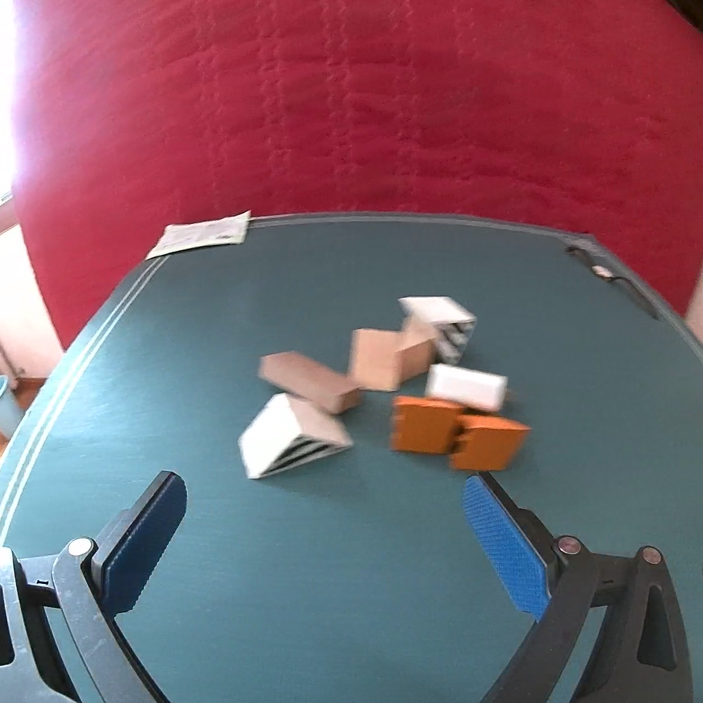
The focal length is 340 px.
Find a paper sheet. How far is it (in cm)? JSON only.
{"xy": [202, 237], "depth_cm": 43.2}
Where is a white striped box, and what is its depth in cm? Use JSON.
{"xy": [290, 443], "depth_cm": 16.5}
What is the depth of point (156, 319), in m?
0.30
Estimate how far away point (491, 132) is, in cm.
39.1
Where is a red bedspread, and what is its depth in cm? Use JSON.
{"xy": [380, 100], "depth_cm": 37.9}
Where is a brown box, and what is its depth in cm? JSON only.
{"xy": [311, 382], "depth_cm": 20.6}
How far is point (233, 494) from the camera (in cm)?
17.0
